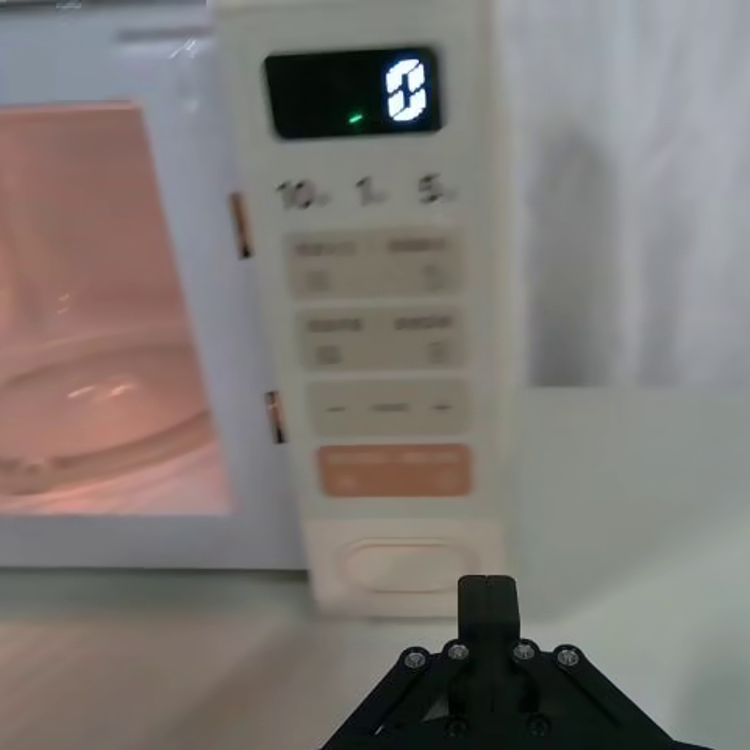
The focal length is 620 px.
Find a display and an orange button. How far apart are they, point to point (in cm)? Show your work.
Display: at (350, 92), depth ~ 18.0 cm
Orange button: at (394, 471), depth ~ 23.4 cm
Offset across the image ~ 11.9 cm
Depth offset = 23.4 - 18.0 = 5.4 cm
Total distance = sqrt(offset across the image**2 + depth offset**2) = sqrt(11.9**2 + 5.4**2) = 13.1 cm
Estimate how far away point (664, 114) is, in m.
0.48
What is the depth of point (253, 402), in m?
0.23
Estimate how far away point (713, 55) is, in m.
0.46
